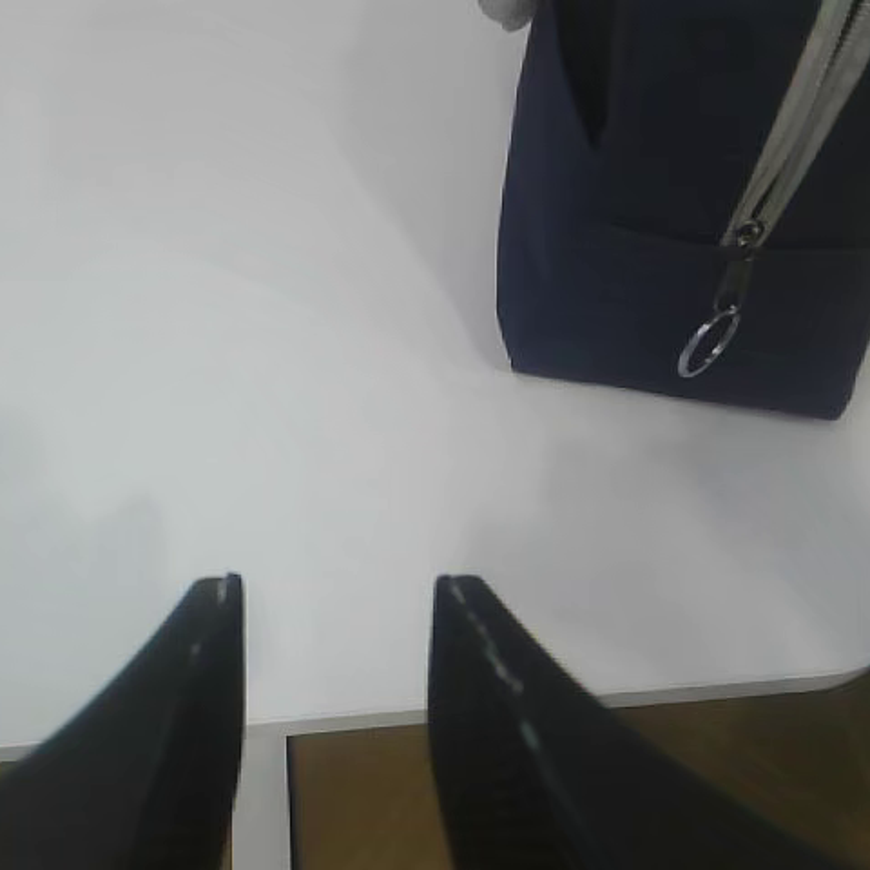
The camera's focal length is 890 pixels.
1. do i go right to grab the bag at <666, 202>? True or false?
True.
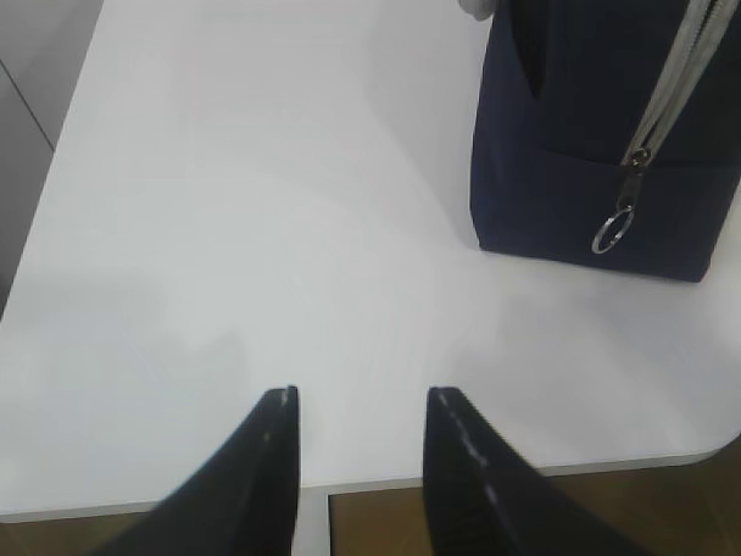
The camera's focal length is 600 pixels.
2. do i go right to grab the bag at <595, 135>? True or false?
True.
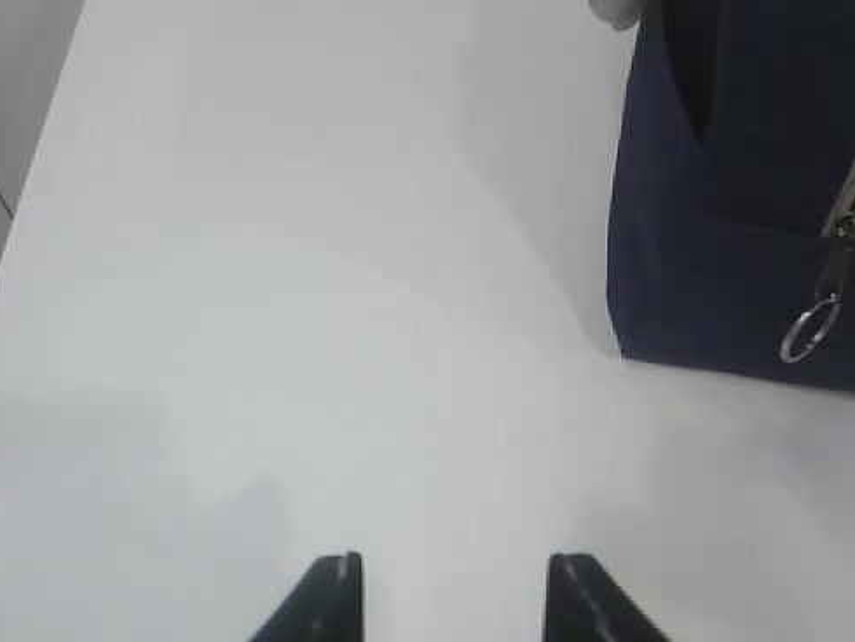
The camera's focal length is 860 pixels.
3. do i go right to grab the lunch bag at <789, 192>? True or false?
True.
